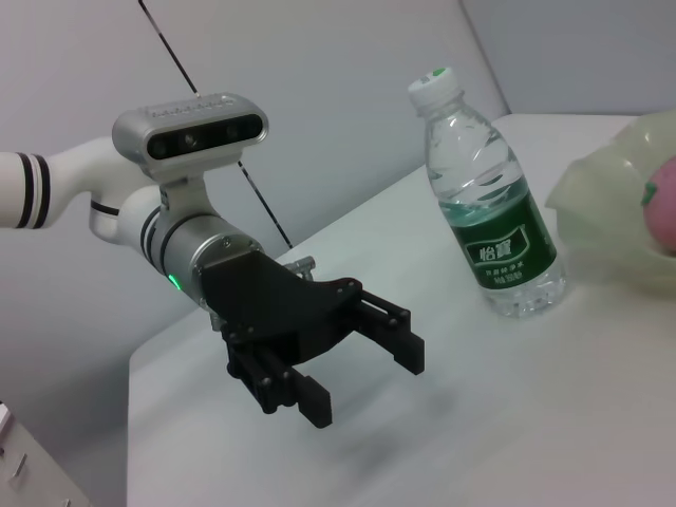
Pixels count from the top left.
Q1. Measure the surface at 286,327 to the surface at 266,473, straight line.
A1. about 15.3 centimetres

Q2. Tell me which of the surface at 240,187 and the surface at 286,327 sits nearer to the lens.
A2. the surface at 286,327

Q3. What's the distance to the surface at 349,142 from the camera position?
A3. about 85.8 centimetres

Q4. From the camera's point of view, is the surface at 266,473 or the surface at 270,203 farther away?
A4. the surface at 270,203

